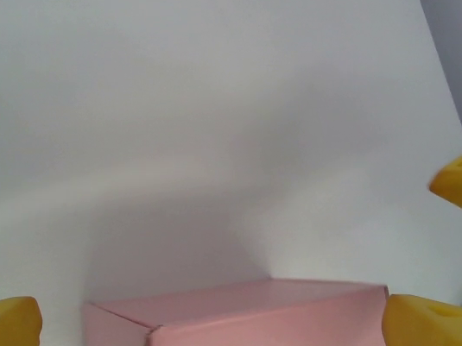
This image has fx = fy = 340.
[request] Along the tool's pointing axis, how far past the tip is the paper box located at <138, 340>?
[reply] 1.9 cm
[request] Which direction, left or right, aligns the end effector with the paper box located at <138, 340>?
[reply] left
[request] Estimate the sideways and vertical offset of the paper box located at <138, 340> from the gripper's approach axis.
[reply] left by 2.4 cm / down by 3.3 cm
